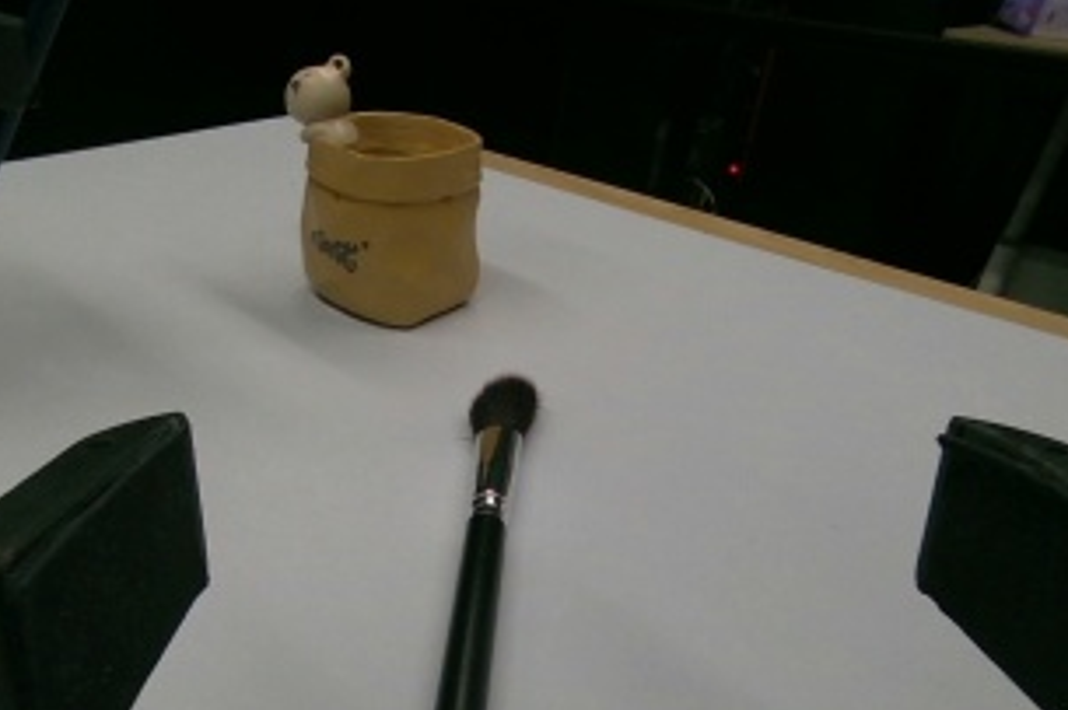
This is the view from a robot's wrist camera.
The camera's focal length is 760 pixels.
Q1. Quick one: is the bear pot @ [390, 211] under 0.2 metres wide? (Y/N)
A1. Y.

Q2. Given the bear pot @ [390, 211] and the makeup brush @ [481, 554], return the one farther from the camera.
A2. The bear pot.

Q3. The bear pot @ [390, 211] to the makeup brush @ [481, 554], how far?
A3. Roughly 0.165 metres.

